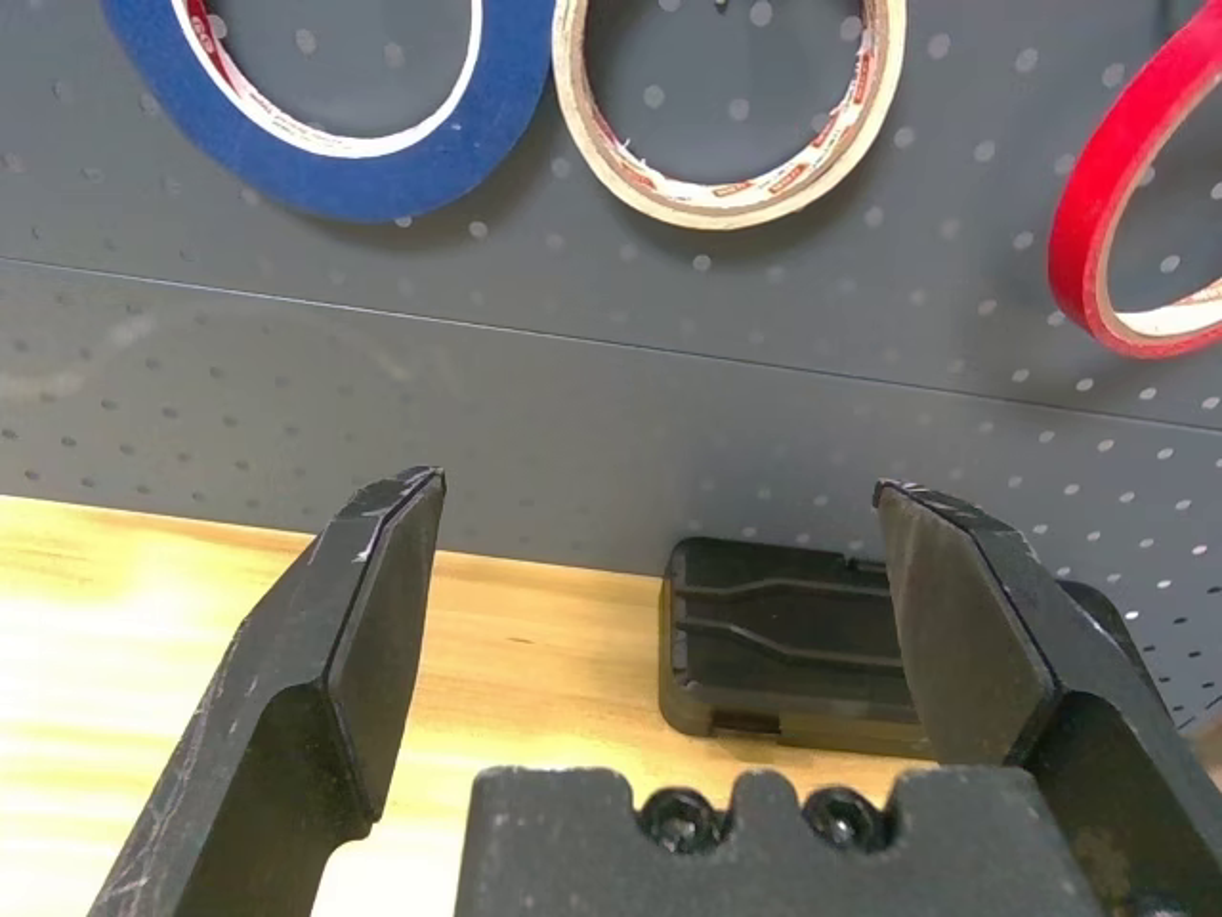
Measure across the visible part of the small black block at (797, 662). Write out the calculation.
Actual size ≈ 8.3 cm
Edge pixels: (789, 743), (810, 551)
Size in pixels = √((810 − 789)² + (743 − 551)²) = 193 px
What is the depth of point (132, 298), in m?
0.270
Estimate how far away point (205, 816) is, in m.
0.061
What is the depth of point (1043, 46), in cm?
20.2
